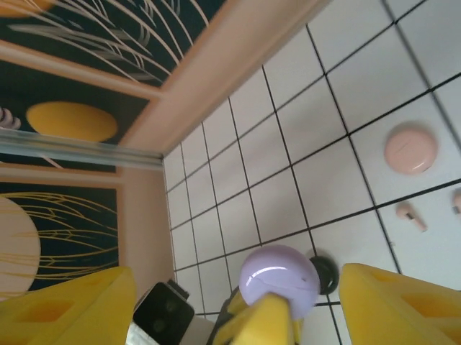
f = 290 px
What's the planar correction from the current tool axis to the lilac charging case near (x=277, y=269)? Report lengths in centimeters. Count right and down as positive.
(2.5, 4.9)
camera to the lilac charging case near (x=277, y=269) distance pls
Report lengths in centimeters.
16.4
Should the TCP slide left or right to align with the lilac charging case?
right
